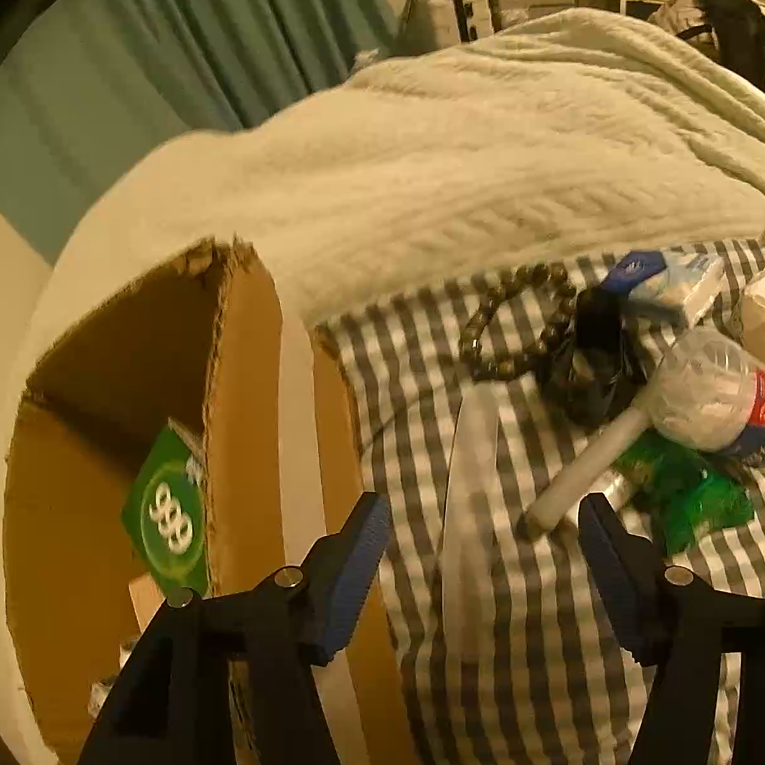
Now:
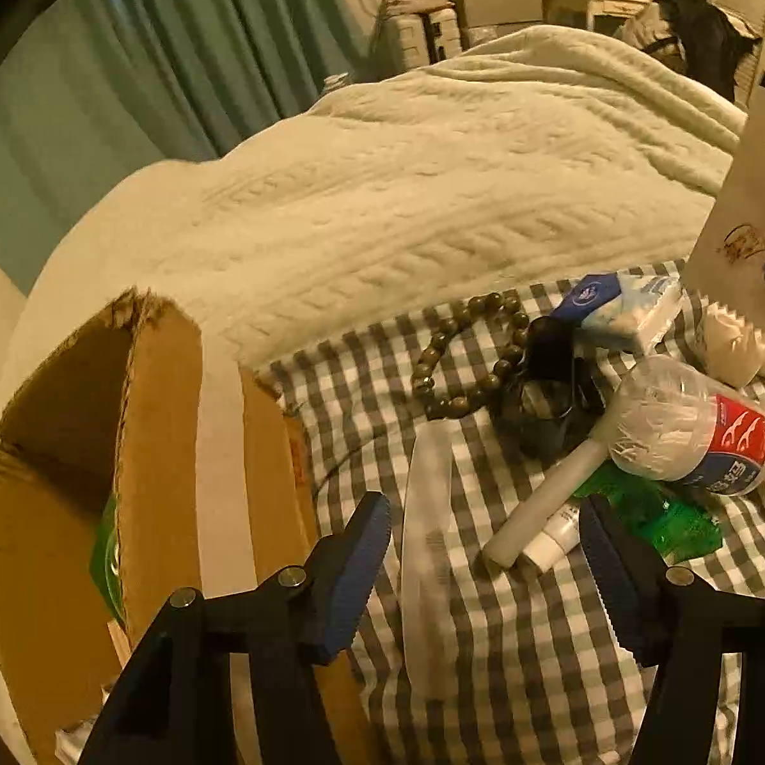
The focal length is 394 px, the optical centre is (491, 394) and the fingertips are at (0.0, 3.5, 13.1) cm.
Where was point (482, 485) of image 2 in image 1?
[527, 448]
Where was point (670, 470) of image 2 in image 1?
[708, 440]
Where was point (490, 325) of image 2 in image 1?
[538, 293]
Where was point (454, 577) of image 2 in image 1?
[496, 538]
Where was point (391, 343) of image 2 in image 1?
[439, 308]
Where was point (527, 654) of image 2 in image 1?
[565, 617]
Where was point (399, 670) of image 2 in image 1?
[434, 632]
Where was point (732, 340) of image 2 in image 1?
out of view
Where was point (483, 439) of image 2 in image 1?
[529, 403]
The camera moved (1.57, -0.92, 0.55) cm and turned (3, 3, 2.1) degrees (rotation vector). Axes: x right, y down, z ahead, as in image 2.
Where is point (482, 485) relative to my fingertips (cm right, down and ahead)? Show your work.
In image 1: (527, 448)
Lens distortion: small
Without the rotation = (527, 448) rotated by (-3, -3, -2.1) degrees = (509, 468)
Disparity in x = 509 - 482 = 27 px
Pixels from centre = 509 - 491 = 18 px
Depth = (focal length * move right - pixels from centre * move ahead) / disparity = (394 * 1.57 - 18 * 0.55) / 27 = (618.58 - 9.9) / 27 = 608.68 / 27 = 22.5 cm
Right of the camera = (x - centre x) * depth / focal length = (482 - 491) * 22.5 / 394 = -0.5 cm
Down from the camera = (y - centre y) * depth / focal length = (485 - 394) * 22.5 / 394 = 5.2 cm
From the fingertips = (right, down, depth) - fingertips = (-0.5, 5.2, 22.5) - (0.0, 3.5, 13.1) = (-0.5, 1.7, 9.4) cm
Is that point where the fingertips would close? no
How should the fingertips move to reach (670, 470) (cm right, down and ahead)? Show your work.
In image 1: (708, 440)
Lens distortion: too large to triangulate
Depth: about 18.2 cm
Right of the camera: about 9.0 cm
Down from the camera: about 3.8 cm
From the fingertips = (right, down, depth) - fingertips = (9.0, 3.8, 18.2) - (0.0, 3.5, 13.1) = (9.0, 0.3, 5.1) cm
Is that point where the fingertips would close? no
